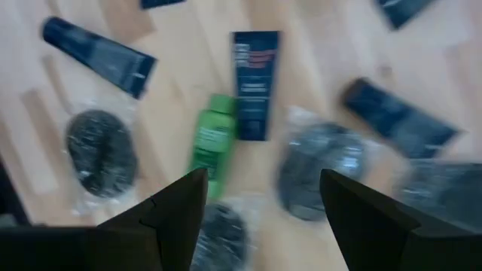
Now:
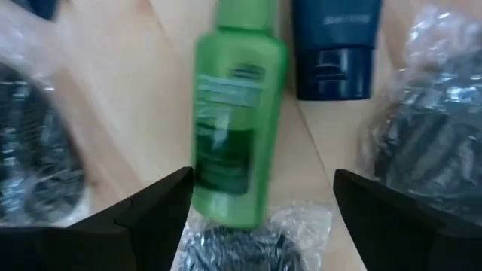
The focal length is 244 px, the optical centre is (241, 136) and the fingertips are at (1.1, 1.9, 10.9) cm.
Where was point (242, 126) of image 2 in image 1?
[217, 150]
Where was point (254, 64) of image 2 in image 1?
[223, 125]
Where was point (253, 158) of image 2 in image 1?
[220, 164]
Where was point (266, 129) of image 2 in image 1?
[227, 152]
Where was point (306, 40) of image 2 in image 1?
[241, 117]
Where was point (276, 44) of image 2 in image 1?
[232, 118]
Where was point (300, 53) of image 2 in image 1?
[240, 121]
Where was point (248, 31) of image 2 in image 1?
[221, 113]
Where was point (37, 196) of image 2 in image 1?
[115, 180]
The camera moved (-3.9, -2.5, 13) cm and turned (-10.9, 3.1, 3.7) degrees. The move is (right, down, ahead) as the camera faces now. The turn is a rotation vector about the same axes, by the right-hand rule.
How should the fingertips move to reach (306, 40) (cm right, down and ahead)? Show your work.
In image 1: (241, 117)
Lens distortion: small
Without the rotation = (241, 117) rotated by (10.9, -3.1, -3.7) degrees = (225, 69)
Shift in x = 225 − 306 = -81 px
Pixels from centre = 225 − 241 = -16 px
Depth = (focal length × move right − pixels from centre × move ahead) / shift = (244 × (-3.9) − (-16) × 13) / (-81) = (-951.6 − (-208)) / (-81) = -743.6 / (-81) = 9.2 cm
Right of the camera = (x − centre x) × depth / focal length = (306 − 241) × 9.2 / 244 = 2.5 cm
Down from the camera = (y − centre y) × depth / focal length = (40 − 136) × 9.2 / 244 = -3.6 cm
From the fingertips = (right, down, depth) − fingertips = (2.5, -3.6, 9.2) − (1.1, 1.9, 10.9) = (1.4, -5.5, -1.7) cm
Would closing now pinch that exact spot? no
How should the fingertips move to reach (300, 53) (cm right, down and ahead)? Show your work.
In image 1: (240, 121)
Lens distortion: small
Without the rotation = (240, 121) rotated by (10.9, -3.1, -3.7) degrees = (224, 74)
Shift in x = 224 − 300 = -76 px
Pixels from centre = 224 − 241 = -17 px
Depth = (focal length × move right − pixels from centre × move ahead) / shift = (244 × (-3.9) − (-17) × 13) / (-76) = (-951.6 − (-221)) / (-76) = -730.6 / (-76) = 9.6 cm
Right of the camera = (x − centre x) × depth / focal length = (300 − 241) × 9.6 / 244 = 2.3 cm
Down from the camera = (y − centre y) × depth / focal length = (53 − 136) × 9.6 / 244 = -3.3 cm
From the fingertips = (right, down, depth) − fingertips = (2.3, -3.3, 9.6) − (1.1, 1.9, 10.9) = (1.2, -5.2, -1.3) cm
Would closing now pinch that exact spot? no
